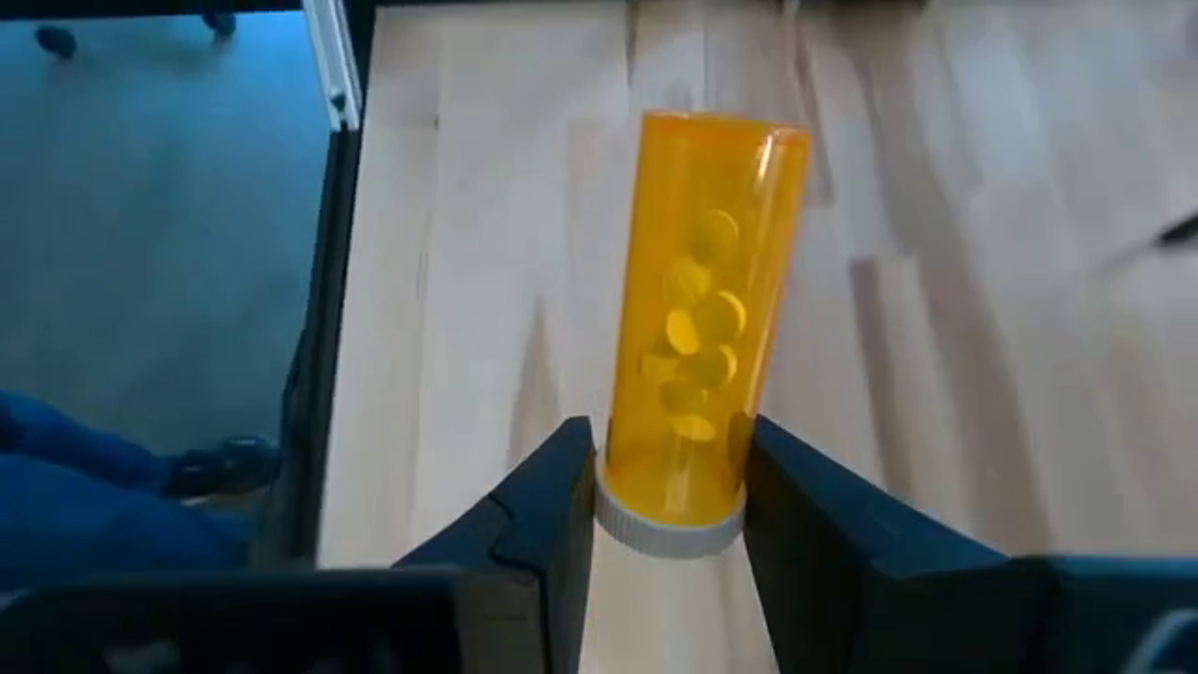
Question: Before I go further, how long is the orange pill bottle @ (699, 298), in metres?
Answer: roughly 0.062 metres

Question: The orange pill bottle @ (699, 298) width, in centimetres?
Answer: roughly 2.2 centimetres

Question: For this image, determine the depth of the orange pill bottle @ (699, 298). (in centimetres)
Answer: roughly 8.2 centimetres

